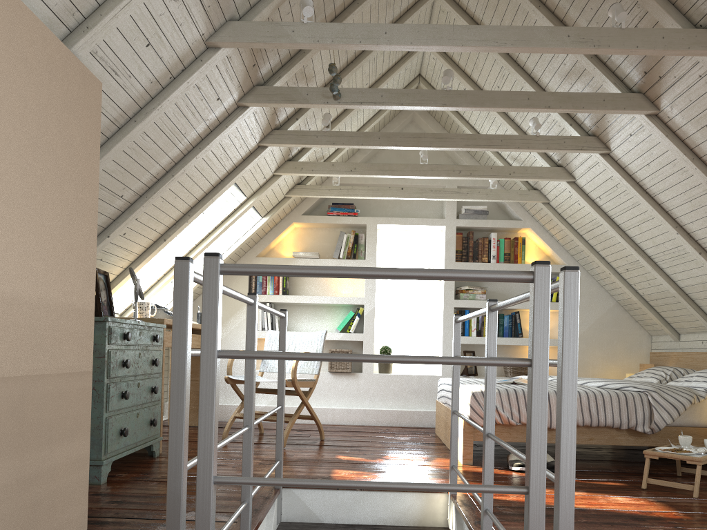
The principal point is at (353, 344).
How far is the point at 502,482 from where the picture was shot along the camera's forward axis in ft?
10.1

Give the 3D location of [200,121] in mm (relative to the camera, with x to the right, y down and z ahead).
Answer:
(-741, -1080, 2943)

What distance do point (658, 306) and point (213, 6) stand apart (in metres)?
3.92

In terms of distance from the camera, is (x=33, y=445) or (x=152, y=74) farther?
(x=152, y=74)

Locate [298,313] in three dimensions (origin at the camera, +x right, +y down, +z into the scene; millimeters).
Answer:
(-505, -278, 5583)

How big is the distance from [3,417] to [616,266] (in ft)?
14.6

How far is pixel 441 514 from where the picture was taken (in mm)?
2896

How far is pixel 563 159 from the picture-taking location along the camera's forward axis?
13.6 ft

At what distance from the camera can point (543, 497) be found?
1174mm

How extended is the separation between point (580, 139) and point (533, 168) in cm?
61

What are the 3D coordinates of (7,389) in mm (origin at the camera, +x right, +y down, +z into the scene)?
(-910, 120, 1595)

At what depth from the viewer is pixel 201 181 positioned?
3.50 m

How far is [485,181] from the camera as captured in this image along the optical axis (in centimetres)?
536

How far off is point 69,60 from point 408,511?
7.45 ft

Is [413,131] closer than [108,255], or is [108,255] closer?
[108,255]

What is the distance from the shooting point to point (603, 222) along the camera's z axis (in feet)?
14.1

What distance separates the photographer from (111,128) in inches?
97.1

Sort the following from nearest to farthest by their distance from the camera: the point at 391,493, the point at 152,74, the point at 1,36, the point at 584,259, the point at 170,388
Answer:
the point at 170,388 < the point at 1,36 < the point at 152,74 < the point at 391,493 < the point at 584,259

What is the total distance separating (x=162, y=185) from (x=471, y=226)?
3.03 meters

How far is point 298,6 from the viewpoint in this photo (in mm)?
2760

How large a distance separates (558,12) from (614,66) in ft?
1.28

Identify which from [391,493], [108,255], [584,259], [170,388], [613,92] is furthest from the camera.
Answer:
[584,259]
